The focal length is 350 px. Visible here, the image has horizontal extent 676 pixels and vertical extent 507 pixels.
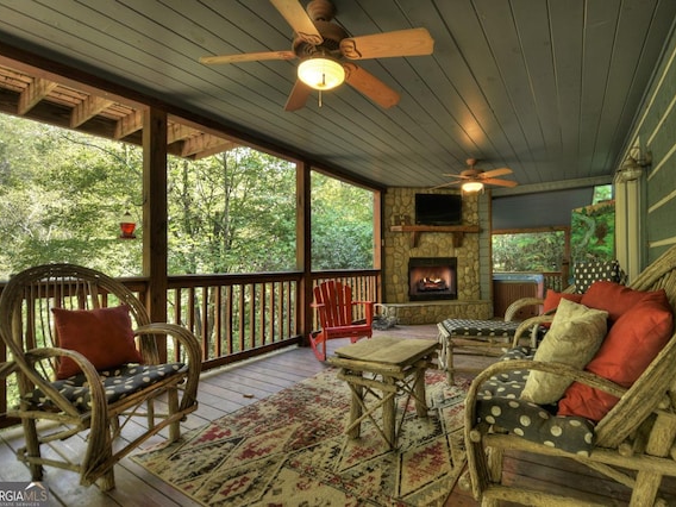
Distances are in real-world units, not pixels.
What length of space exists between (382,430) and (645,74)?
311cm

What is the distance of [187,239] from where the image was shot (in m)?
7.14

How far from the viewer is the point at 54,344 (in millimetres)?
2011

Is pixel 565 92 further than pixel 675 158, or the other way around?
pixel 565 92

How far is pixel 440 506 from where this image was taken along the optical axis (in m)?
1.45

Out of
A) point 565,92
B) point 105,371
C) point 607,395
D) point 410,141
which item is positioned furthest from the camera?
point 410,141

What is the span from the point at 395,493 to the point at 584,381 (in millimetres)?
951

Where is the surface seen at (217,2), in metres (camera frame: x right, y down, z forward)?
(-0.62, -1.30, 1.86)

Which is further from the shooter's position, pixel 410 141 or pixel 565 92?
pixel 410 141

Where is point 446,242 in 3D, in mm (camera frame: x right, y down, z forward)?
(2019, -210, 6418)

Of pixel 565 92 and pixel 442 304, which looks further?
pixel 442 304

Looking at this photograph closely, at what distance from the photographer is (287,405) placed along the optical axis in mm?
2560

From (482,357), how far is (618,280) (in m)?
1.48

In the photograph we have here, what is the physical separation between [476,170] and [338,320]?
2.47 m

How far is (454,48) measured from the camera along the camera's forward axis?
7.22 ft

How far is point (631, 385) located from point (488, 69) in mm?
2178

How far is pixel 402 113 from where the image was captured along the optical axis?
128 inches

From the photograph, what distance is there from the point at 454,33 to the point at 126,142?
354 cm

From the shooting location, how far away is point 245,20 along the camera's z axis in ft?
6.56

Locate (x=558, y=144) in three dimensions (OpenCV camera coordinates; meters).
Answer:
(2.62, -1.29, 4.07)

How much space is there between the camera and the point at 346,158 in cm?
469

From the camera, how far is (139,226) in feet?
18.3

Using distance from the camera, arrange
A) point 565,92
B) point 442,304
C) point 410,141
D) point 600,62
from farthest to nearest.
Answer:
1. point 442,304
2. point 410,141
3. point 565,92
4. point 600,62
